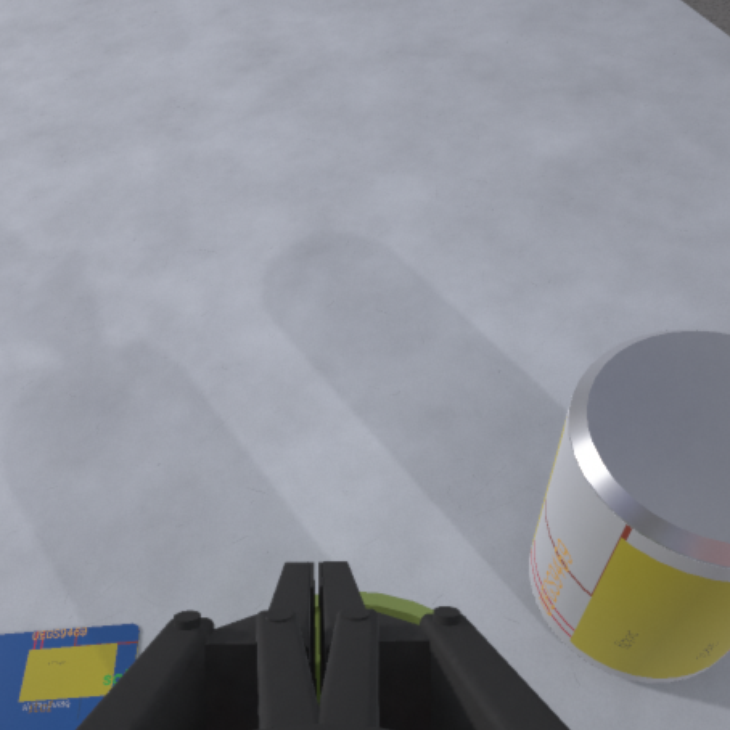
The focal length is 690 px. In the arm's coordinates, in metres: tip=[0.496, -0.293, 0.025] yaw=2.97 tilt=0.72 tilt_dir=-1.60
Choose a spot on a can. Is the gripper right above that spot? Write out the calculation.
Can: at (682, 502)
Going straight down, the gripper lands at: (361, 727)
Error right in the picture ≈ 0.089 m
Error up in the picture ≈ 0.026 m
Picture right, in the arm's axes = (cos(yaw), sin(yaw)) = (cos(2.97), sin(2.97)) = (-0.985, 0.171)
Picture up, in the arm's axes = (-sin(yaw), cos(yaw)) = (-0.171, -0.985)
Move = error right × picture right + error up × picture up = 0.089 × (-0.985, 0.171) + 0.026 × (-0.171, -0.985) = (-0.092, -0.010) m
New position = tip + move = (0.496, -0.293) + (-0.092, -0.010) = (0.404, -0.303) m
Distance to move = √((-0.092)² + (-0.010)²) = 0.093 m
Lined up (within 0.02 m)? 0.093 ≥ 0.02, so no
